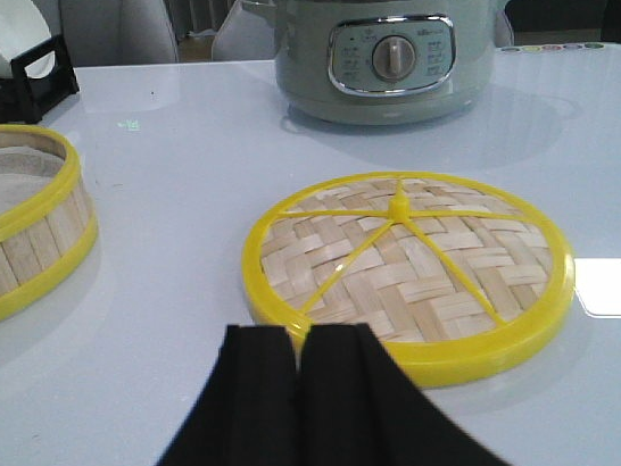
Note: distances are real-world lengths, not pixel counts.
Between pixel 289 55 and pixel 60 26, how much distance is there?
0.625m

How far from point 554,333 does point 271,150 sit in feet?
1.096

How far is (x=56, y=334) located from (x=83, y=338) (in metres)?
0.019

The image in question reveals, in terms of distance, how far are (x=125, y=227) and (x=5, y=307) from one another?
118 mm

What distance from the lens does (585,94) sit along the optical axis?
648 millimetres

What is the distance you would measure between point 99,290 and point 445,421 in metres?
0.356

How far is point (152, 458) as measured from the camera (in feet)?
0.922

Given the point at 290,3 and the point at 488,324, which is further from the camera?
the point at 290,3

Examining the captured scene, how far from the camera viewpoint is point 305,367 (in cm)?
10.1

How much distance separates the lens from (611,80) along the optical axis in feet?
2.248

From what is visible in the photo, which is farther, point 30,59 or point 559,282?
point 30,59

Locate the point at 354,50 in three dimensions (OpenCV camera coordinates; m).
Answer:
(0.041, -0.173, 0.527)

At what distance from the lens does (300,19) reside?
0.548 metres

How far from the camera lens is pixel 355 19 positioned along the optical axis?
51.7cm

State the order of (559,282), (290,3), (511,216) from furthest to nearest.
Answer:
(290,3) → (511,216) → (559,282)

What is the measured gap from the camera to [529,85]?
686 millimetres

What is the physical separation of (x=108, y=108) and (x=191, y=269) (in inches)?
15.31

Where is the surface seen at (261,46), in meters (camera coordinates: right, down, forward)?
(-0.083, -0.313, 0.926)

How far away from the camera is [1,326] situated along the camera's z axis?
368mm

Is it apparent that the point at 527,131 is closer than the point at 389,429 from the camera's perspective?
No

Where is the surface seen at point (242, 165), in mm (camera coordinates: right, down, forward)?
(-67, -67, 549)

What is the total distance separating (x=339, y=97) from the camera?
1.840 ft

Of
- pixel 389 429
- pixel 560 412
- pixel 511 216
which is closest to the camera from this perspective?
pixel 389 429
